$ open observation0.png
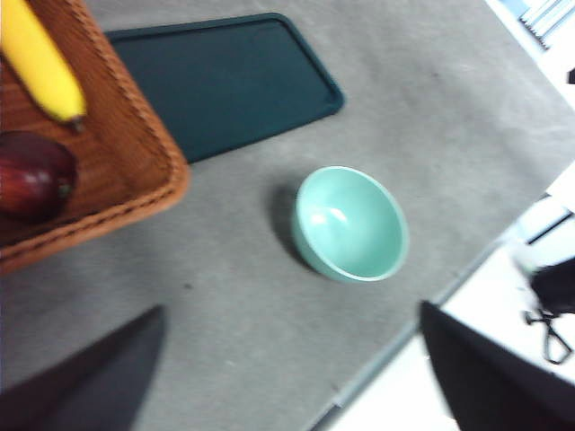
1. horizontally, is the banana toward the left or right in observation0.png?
left
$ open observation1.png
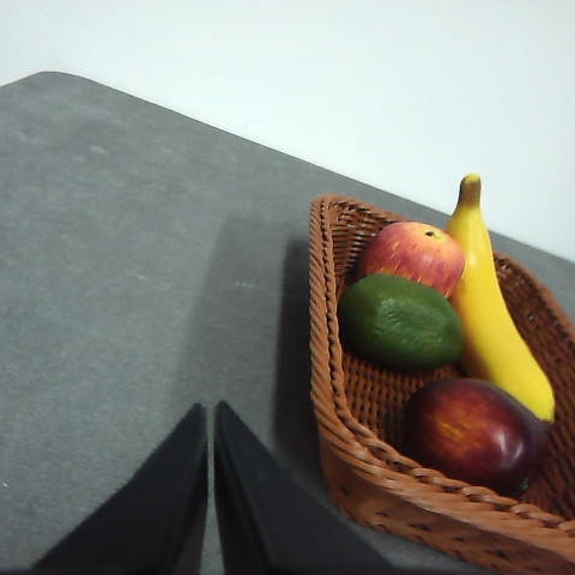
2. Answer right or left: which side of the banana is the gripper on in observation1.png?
left
